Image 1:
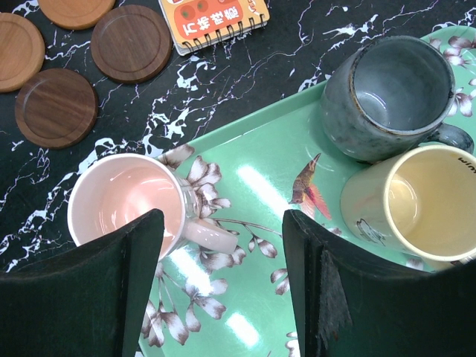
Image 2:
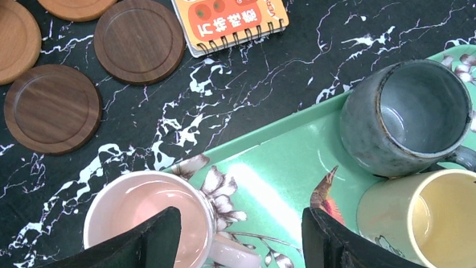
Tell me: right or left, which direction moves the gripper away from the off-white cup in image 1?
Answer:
left
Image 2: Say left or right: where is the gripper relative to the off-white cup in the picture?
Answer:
left
